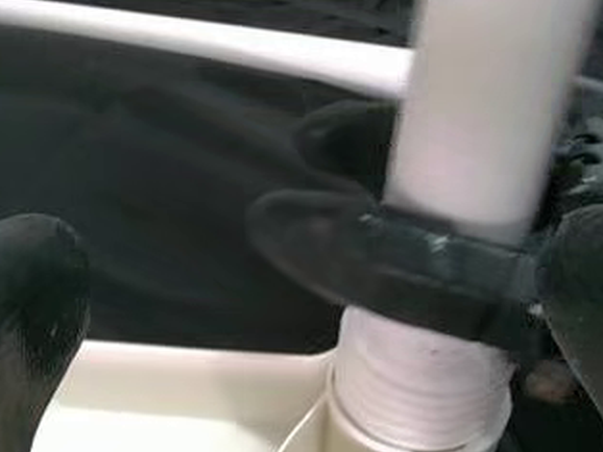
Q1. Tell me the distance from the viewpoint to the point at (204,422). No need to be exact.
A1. Approx. 0.26 m

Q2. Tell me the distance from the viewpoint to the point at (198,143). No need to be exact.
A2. Approx. 0.42 m

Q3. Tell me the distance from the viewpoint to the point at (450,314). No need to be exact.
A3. Approx. 0.19 m

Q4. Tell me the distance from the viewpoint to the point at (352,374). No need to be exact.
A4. Approx. 0.24 m

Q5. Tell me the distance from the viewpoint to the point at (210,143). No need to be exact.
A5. Approx. 0.42 m

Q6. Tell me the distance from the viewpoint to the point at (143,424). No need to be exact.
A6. Approx. 0.26 m

